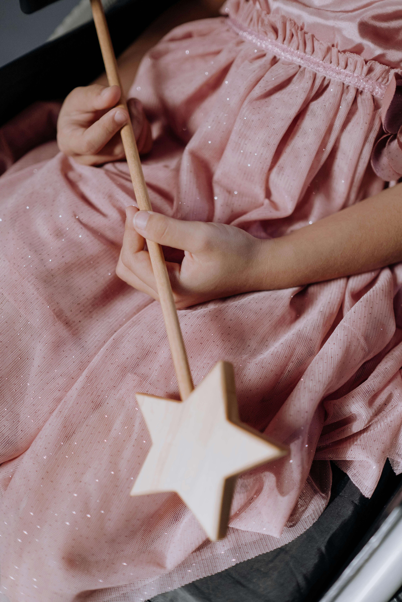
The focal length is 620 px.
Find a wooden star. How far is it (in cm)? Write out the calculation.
Position in the image: (201, 448)
Opposite edges: (208, 536), (219, 362)
Size in pixels = sqrt((219 - 208)**2 + (536 - 362)**2) = 174 px
True size ~ 9.0 cm
Distance from the camera = focal length * true size / size in pixels = 620 * 9.0 / 174 = 32.1 cm
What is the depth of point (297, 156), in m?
0.443
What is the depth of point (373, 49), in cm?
43.5
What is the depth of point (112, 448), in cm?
37.6
